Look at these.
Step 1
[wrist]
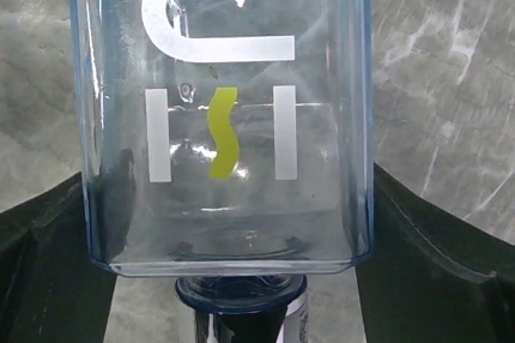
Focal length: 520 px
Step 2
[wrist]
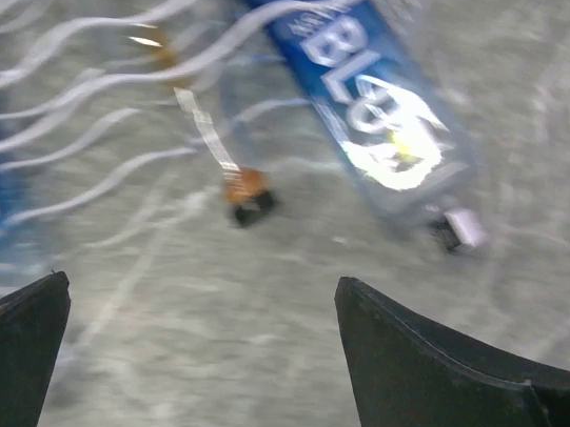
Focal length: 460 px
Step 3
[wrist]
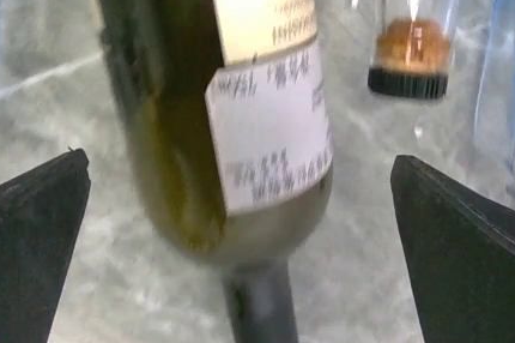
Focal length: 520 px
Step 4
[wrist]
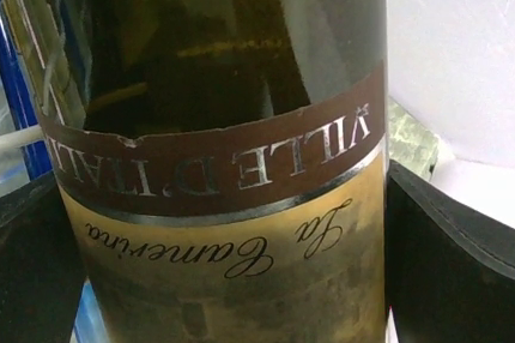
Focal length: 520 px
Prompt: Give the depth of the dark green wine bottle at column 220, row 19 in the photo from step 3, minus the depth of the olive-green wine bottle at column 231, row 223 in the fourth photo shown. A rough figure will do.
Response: 7 centimetres

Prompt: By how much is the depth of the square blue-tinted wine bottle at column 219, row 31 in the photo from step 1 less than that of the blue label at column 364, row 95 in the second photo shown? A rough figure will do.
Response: 16 centimetres

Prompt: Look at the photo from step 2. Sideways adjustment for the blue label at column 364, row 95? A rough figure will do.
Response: right by 9 centimetres

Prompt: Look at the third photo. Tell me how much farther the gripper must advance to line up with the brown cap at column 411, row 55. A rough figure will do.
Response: 5 centimetres

